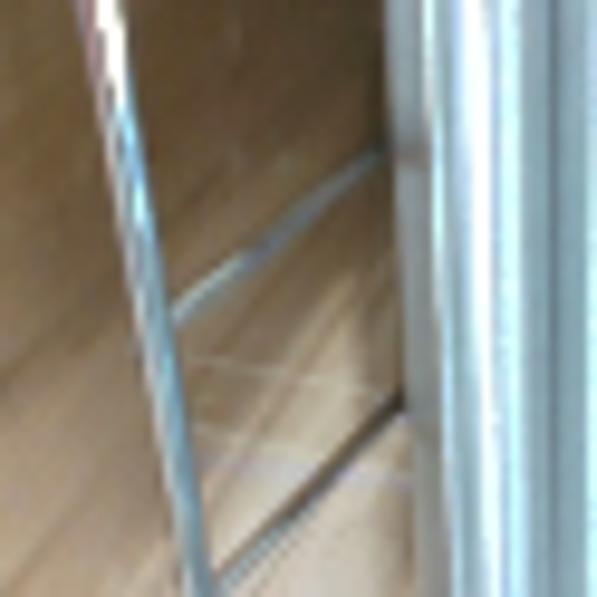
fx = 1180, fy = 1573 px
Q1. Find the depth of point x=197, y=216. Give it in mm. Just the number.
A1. 214

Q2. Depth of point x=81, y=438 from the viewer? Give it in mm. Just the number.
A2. 200

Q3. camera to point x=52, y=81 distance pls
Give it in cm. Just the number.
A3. 18.2

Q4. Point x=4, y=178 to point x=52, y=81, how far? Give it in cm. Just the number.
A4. 1.3

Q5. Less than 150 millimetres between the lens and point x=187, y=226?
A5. No.

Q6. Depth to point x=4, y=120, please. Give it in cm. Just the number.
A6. 17.6

